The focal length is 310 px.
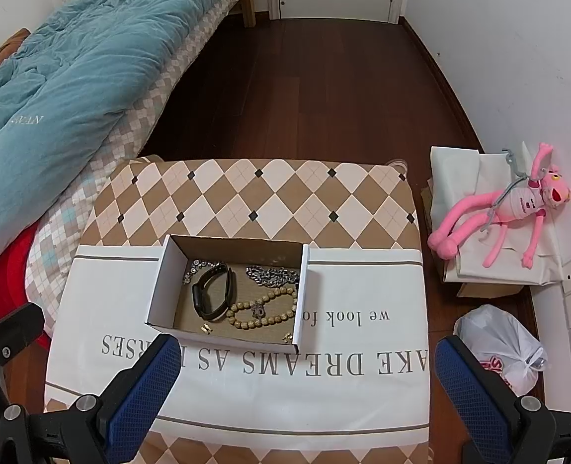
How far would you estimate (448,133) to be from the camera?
1.183 meters

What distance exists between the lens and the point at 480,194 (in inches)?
29.10

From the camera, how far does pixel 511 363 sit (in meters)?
0.538

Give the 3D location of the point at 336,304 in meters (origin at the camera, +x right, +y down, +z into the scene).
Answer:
(0.066, 0.095, 0.390)

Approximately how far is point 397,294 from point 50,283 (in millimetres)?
573

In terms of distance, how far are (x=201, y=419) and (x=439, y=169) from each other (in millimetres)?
854

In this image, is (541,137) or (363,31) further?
(363,31)

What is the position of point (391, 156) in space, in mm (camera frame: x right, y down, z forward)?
(407, -296, 1120)

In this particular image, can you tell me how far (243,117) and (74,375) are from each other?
3.862 ft

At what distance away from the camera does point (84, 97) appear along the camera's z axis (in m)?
0.479

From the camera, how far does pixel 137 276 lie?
431 mm

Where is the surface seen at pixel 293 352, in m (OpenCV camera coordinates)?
(0.009, 0.146, 0.353)

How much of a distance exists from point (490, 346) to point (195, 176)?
0.776 meters

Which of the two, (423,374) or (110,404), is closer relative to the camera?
(110,404)

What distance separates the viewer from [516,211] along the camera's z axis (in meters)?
0.648

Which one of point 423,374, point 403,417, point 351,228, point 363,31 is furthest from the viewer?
point 363,31

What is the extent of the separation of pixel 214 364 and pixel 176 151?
1.048 m

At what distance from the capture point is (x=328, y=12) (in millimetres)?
1791

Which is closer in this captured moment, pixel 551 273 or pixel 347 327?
pixel 347 327

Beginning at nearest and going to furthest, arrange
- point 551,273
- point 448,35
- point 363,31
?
point 551,273, point 448,35, point 363,31

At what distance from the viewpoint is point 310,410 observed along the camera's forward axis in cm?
32.4

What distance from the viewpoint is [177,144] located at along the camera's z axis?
1222 mm

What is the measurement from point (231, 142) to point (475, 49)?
110.4 cm
